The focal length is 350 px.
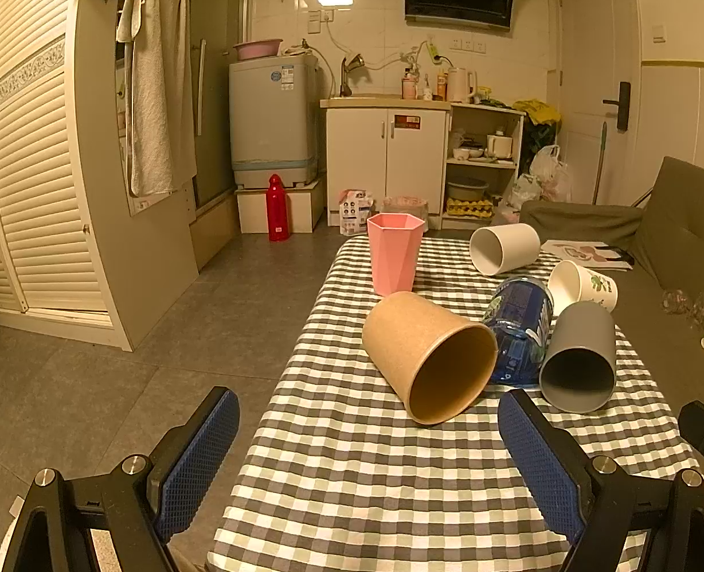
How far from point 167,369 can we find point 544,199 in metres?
2.133

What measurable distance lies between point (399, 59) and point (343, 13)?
1.716 ft

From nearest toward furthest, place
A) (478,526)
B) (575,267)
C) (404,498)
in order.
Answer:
(478,526)
(404,498)
(575,267)

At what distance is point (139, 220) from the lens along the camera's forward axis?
3.725 ft

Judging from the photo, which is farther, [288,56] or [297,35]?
[297,35]

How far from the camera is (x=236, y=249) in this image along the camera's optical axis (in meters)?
1.908

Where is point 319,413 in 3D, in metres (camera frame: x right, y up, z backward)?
(-0.028, -0.103, -0.274)

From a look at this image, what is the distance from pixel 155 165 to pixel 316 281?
859 millimetres

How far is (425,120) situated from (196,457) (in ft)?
6.835

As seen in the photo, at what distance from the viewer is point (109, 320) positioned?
42.70 inches

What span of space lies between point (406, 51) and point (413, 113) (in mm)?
599

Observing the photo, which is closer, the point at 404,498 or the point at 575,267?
the point at 404,498

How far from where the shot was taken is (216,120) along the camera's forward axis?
68.03 inches

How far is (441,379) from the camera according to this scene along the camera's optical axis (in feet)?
0.978

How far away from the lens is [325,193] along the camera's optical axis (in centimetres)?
228.3

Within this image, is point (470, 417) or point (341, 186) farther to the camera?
point (341, 186)

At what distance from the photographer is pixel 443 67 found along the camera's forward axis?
78.74 inches

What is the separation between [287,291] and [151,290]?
0.579 meters

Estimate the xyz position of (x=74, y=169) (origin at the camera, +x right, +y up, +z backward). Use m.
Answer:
(-0.854, 0.361, -0.790)

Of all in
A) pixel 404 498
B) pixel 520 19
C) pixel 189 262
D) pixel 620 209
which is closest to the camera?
pixel 404 498

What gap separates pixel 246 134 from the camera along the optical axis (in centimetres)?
186.2

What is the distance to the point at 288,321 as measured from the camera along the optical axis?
4.277ft

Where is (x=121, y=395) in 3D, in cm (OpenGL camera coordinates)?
(-73.7, -34.1, -91.1)
